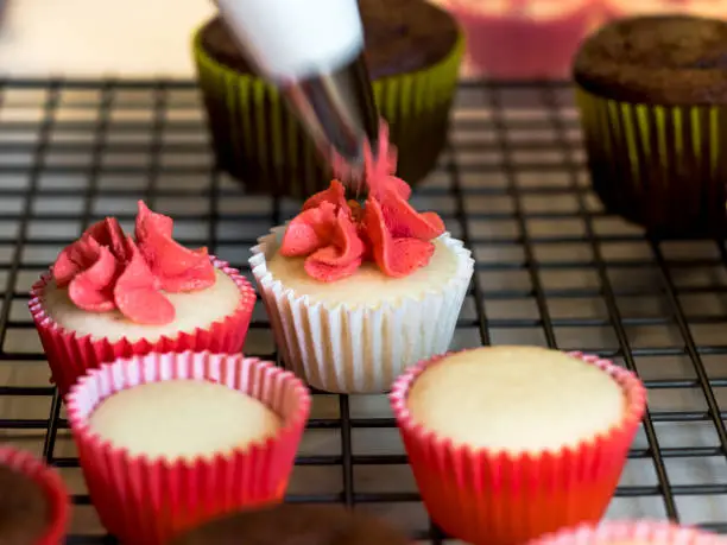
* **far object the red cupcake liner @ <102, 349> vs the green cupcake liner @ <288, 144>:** green cupcake liner
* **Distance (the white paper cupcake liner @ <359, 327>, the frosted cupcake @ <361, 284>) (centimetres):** 1.2
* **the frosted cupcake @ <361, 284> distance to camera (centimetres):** 52.2
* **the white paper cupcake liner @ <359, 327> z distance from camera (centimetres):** 52.2
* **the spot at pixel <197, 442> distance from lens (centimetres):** 46.1
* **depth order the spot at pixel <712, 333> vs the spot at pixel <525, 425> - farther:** spot at pixel <712, 333>
